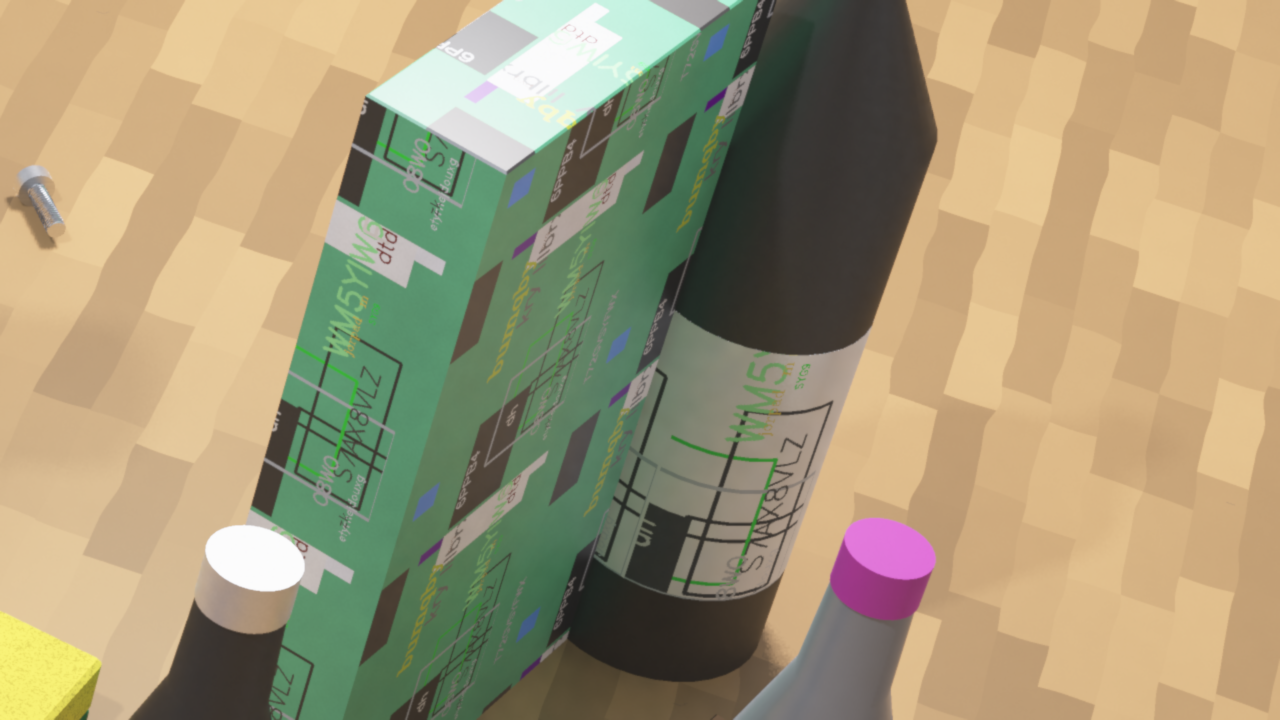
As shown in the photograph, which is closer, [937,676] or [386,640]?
[386,640]

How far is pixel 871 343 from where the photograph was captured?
7.162 ft

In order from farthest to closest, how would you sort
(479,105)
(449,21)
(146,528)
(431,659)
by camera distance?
(449,21)
(146,528)
(431,659)
(479,105)

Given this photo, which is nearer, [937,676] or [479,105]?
[479,105]

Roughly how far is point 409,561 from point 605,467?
0.525ft

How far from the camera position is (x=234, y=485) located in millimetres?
1997

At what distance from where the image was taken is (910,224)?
2262 millimetres

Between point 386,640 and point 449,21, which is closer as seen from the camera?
point 386,640

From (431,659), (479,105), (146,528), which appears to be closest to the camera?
(479,105)

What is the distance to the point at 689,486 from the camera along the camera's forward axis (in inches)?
75.50

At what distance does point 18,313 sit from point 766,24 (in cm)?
38.0

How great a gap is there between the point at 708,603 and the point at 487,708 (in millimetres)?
91

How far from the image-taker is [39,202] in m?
2.092

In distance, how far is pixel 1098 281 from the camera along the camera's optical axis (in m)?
2.265

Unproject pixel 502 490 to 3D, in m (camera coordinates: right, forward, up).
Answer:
(-0.047, 1.814, -0.045)

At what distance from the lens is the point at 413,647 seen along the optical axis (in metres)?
1.814

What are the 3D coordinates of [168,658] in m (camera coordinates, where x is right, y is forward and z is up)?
(-0.169, 1.906, -0.107)

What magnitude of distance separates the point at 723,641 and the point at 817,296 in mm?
163

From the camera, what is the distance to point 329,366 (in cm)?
172.4

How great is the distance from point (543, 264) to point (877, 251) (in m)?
0.181

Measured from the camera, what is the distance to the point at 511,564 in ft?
6.121

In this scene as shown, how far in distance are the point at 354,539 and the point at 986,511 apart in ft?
1.405

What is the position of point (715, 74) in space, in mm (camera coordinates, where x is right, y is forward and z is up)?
(25, 1791, 96)
